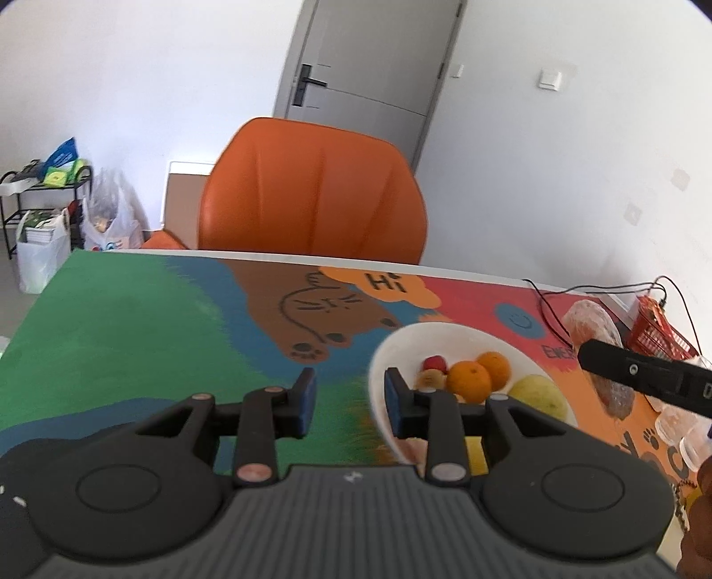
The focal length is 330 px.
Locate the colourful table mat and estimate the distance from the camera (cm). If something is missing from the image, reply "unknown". x=134, y=321, 26 cm
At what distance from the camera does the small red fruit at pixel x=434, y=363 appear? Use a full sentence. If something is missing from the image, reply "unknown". In this image, the depth of the small red fruit at pixel x=434, y=363 is roughly 28 cm.
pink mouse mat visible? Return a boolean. false
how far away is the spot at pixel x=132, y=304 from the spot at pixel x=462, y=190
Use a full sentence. The real-world distance between the spot at pixel x=462, y=190 and the spot at pixel x=132, y=304 is approximately 148 cm.
